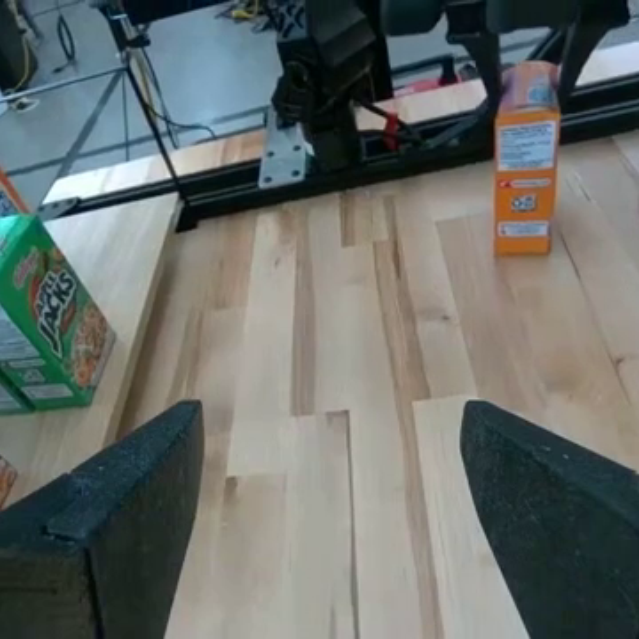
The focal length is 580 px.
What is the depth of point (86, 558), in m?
0.058
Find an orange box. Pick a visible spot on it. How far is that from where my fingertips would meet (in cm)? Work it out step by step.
Where the fingertips would meet: pixel (335, 425), depth ≈ 11.0 cm
Orange box: pixel (528, 123), depth ≈ 38.9 cm
Forward = object depth - fingertip depth = 38.9 - 11.0 = 27.9 cm
Right of the fingertips ≈ 15.7 cm
Down from the fingertips ≈ -15.6 cm
Total distance = √(forward² + right² + down²) = √(27.9² + 15.7² + (-15.6)²) = 35.6 cm
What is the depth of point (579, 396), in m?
0.366
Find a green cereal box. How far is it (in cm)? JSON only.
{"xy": [15, 295], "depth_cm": 35.4}
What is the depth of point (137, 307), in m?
0.483
